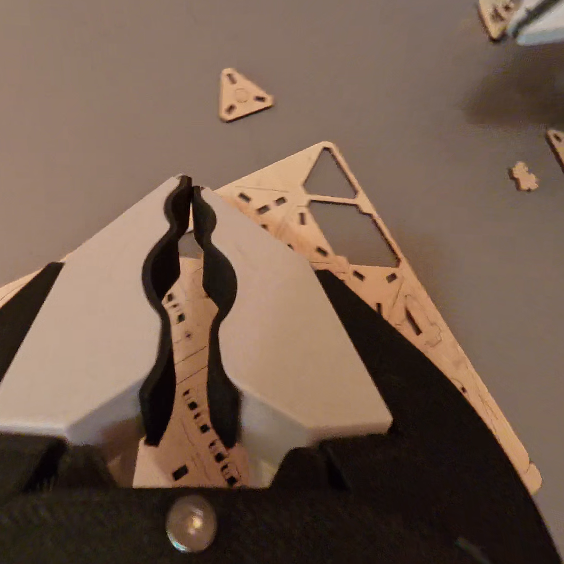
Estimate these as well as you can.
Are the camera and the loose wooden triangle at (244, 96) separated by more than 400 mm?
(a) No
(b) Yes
(a) No
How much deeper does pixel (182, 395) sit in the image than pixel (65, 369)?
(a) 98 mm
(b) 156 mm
(a) 98 mm
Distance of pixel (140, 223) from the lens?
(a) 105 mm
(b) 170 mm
(a) 105 mm
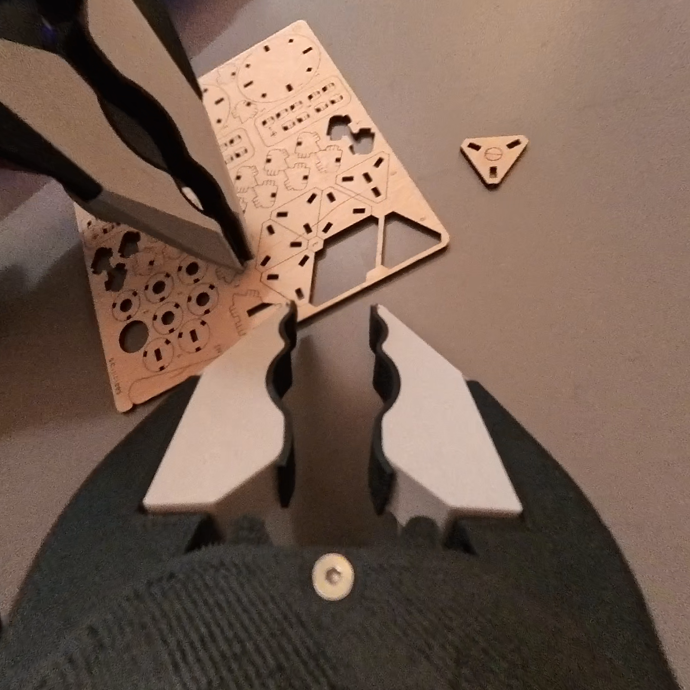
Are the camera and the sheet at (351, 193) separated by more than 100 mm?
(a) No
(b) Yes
(b) Yes
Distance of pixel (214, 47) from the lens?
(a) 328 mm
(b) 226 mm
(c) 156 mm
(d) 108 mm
(b) 226 mm
